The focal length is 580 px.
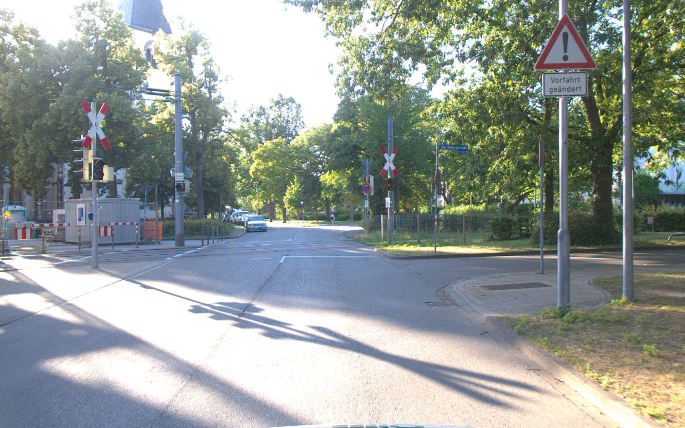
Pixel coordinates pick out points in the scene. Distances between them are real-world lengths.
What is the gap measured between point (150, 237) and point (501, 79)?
20262 millimetres

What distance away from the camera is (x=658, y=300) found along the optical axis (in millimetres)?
9049

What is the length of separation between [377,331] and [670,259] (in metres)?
12.2

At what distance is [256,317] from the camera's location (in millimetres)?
8904

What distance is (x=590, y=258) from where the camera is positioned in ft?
56.0

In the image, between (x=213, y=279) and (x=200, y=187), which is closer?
(x=213, y=279)

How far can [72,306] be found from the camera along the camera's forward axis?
33.6ft

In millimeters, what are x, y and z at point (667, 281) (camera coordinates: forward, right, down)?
(11050, 6130, 1300)

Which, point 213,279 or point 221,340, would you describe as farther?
point 213,279

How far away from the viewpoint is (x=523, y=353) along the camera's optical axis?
644 centimetres

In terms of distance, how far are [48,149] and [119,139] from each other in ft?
20.4

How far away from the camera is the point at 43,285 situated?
42.9 ft

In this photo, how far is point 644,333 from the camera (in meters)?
6.81

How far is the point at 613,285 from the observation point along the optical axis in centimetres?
1081

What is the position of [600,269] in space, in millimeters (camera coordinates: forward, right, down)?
(13773, 6036, 1334)

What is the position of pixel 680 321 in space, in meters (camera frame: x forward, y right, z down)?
(7.36, 4.25, 1.35)

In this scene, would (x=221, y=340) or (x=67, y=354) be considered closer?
(x=67, y=354)

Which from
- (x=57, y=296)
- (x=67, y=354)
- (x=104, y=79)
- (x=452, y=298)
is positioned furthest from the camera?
(x=104, y=79)

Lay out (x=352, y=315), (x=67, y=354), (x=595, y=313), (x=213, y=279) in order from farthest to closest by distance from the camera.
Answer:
(x=213, y=279), (x=352, y=315), (x=595, y=313), (x=67, y=354)

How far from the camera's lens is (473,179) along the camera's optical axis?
830 inches

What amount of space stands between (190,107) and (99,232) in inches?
934

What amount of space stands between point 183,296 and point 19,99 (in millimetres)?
40798

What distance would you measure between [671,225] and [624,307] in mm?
32503
